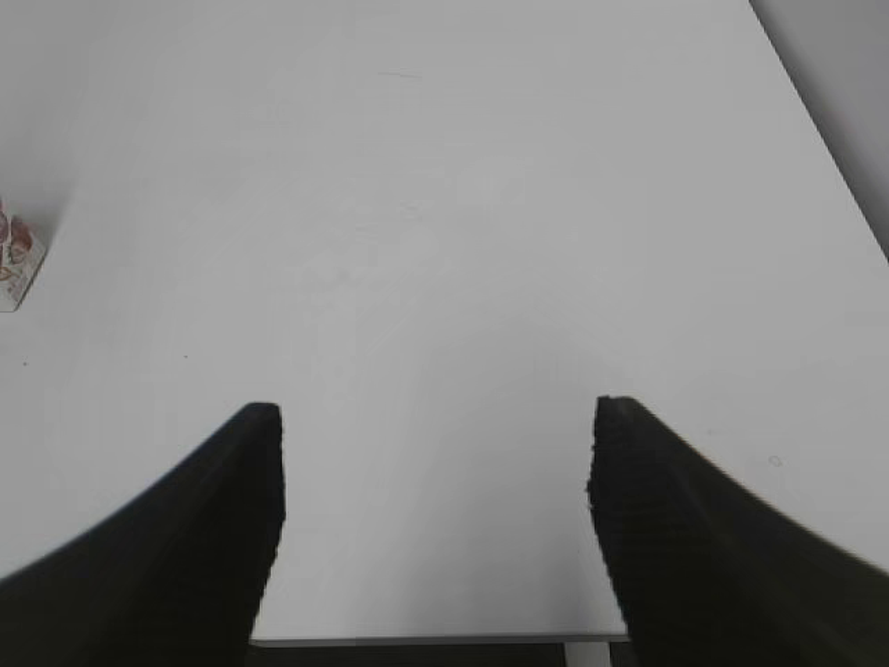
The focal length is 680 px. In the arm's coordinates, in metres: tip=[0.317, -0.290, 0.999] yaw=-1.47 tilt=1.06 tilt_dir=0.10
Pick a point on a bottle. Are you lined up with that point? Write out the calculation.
Bottle: at (15, 260)
Where the gripper would land if lowered straight down: below the image
Gap right in the image ≈ -0.257 m
Gap up in the image ≈ 0.228 m
Image right, in the arm's axes = (cos(yaw), sin(yaw)) = (cos(-1.47), sin(-1.47)) = (0.101, -0.995)
Image up, in the arm's axes = (-sin(yaw), cos(yaw)) = (0.995, 0.101)
Move = gap right × image right + gap up × image up = -0.257 × (0.101, -0.995) + 0.228 × (0.995, 0.101) = (0.201, 0.279) m
New position = tip + move = (0.317, -0.290) + (0.201, 0.279) = (0.518, -0.011) m
Distance to move = √(0.201² + 0.279²) = 0.344 m
Lined up (within 0.02 m)? 0.344 ≥ 0.02, so no
